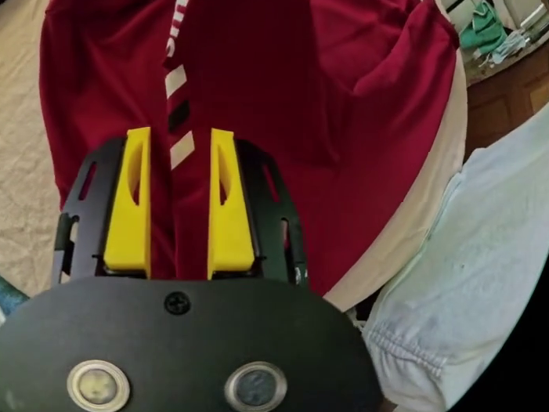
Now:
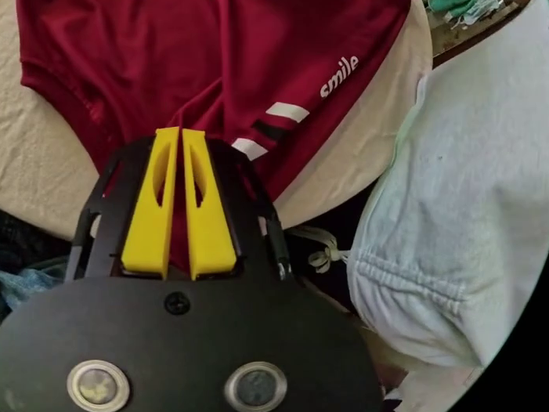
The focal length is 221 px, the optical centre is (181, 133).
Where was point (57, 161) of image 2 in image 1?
hidden
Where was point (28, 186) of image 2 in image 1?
hidden
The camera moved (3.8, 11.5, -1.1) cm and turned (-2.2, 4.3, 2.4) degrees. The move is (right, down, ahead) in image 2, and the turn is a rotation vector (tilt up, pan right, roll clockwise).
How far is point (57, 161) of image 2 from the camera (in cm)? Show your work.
Match in image 1: hidden, so can't triangulate
Estimated depth ≈ 19.0 cm
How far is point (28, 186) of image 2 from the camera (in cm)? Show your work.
Match in image 1: hidden, so can't triangulate
Estimated depth ≈ 18.4 cm
